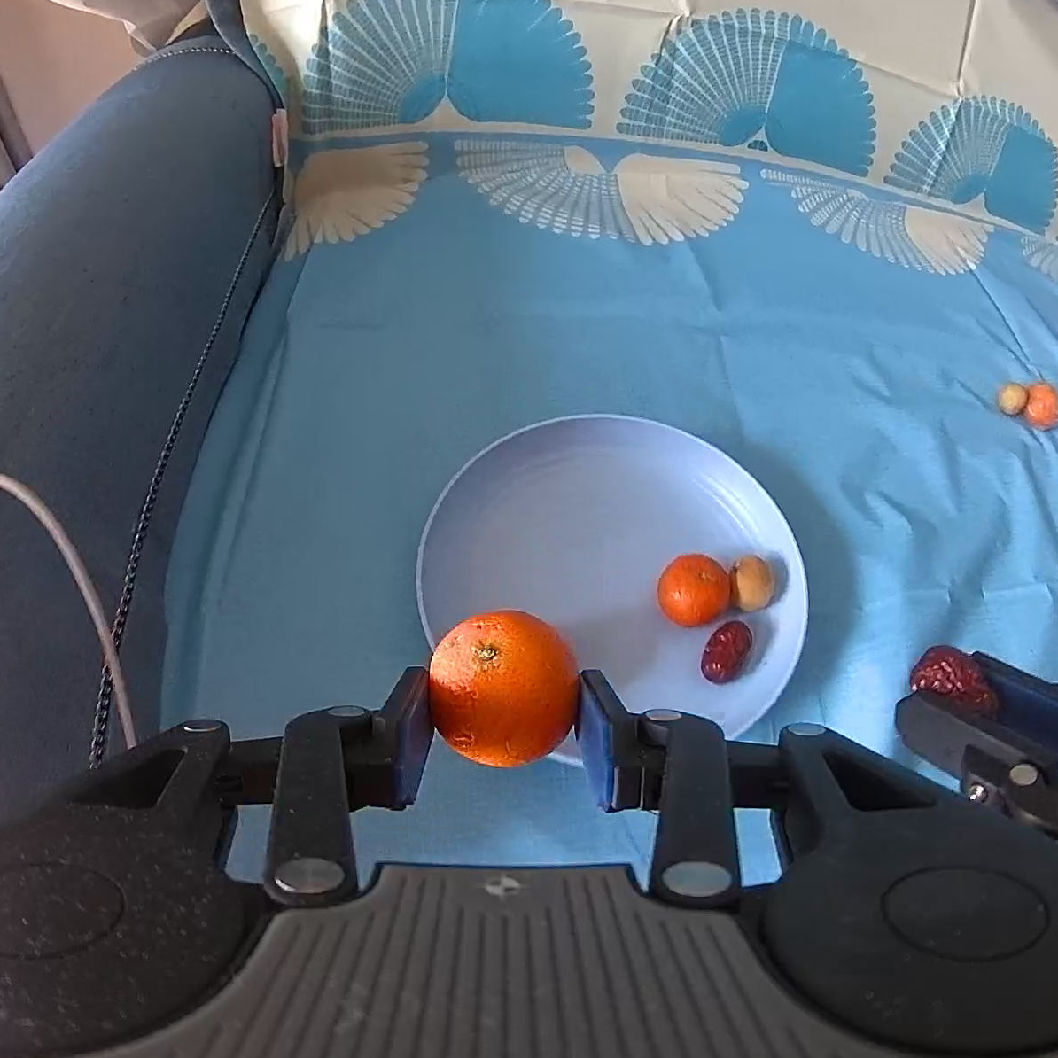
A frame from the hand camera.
[request] I need the width of the orange fruit near (504, 686).
[reply] 3 centimeters
[request] What is the depth value of the pale lavender plate near (563, 522)?
[reply] 35 centimeters
[request] Estimate the distance between the camera and the orange fruit near (504, 686).
[reply] 13 centimeters
